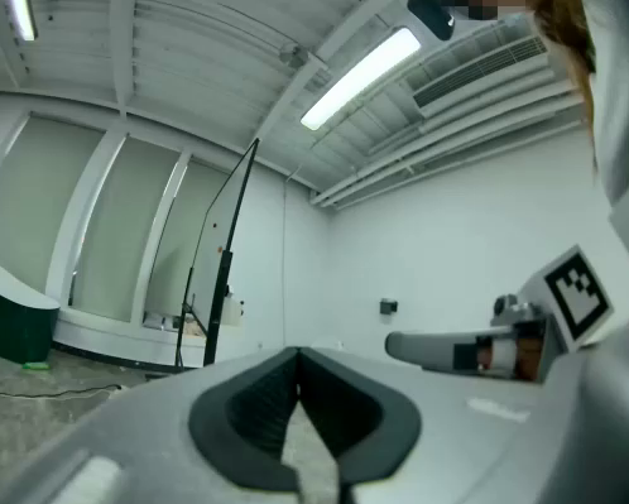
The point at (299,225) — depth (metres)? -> 2.50 m
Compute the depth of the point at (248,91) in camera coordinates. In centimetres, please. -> 138 cm
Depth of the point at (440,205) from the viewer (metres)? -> 1.68 m
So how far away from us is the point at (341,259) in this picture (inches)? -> 98 in
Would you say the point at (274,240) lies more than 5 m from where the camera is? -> nope
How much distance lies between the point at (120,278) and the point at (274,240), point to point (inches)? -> 67 in
